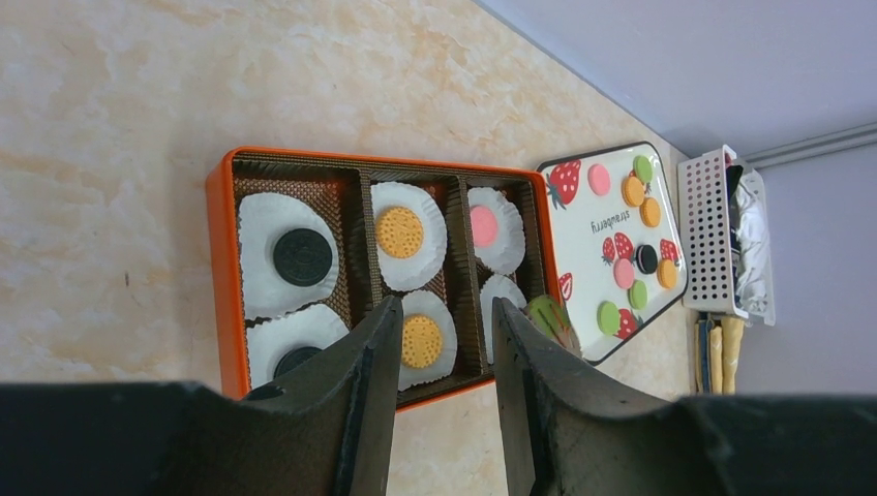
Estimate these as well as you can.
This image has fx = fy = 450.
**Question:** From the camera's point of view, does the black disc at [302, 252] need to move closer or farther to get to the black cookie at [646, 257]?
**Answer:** Farther.

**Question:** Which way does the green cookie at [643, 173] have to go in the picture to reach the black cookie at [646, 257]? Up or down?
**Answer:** Down.

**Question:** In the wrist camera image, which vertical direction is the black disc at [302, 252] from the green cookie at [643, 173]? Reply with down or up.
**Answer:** Down.

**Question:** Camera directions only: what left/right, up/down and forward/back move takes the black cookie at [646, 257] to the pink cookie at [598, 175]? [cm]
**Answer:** Left by 10 centimeters, then up by 12 centimeters, then back by 6 centimeters.

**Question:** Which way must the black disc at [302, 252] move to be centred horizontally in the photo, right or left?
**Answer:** Right.

